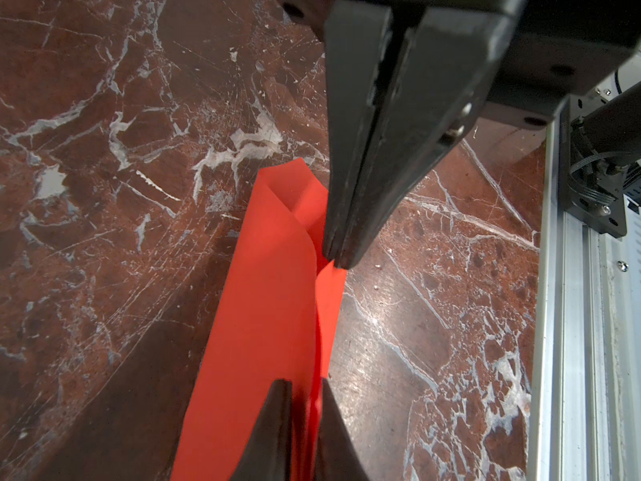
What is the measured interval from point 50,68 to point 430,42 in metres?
0.236

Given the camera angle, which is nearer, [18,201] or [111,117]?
[18,201]

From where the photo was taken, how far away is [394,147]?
0.081m

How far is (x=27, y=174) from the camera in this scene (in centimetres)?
14.1

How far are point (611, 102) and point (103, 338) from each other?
467mm

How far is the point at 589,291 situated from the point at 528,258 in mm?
63

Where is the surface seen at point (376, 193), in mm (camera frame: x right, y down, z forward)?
(18, -14, 89)

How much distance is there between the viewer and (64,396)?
11.8 centimetres

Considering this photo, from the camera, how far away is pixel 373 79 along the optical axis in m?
0.078

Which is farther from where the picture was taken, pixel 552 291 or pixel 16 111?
pixel 552 291

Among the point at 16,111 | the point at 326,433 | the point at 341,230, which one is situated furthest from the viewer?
the point at 16,111

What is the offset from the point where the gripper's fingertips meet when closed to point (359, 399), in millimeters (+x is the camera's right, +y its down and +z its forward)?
(30, 38, 67)

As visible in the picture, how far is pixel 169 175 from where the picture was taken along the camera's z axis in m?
0.168

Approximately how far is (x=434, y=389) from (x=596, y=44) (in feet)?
0.567

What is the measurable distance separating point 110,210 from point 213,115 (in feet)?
0.308

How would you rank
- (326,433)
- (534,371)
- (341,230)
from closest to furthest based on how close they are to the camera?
(326,433)
(341,230)
(534,371)

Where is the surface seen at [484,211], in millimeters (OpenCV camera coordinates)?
(142, -24, 249)

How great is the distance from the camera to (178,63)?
198 mm

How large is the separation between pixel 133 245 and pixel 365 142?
0.141 meters

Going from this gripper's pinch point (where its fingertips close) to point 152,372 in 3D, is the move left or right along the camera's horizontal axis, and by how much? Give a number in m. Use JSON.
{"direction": "left", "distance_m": 0.079}

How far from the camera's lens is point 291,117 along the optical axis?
0.705ft

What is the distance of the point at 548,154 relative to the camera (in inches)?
12.16

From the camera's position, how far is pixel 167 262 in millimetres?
151

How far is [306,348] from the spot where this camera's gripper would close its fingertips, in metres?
0.013

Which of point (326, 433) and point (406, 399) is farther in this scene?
point (406, 399)

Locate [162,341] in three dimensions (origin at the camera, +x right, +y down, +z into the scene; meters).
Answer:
(-0.085, 0.051, 0.138)

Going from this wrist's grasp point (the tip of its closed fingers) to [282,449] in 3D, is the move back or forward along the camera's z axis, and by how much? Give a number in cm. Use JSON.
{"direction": "back", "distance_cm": 2.7}
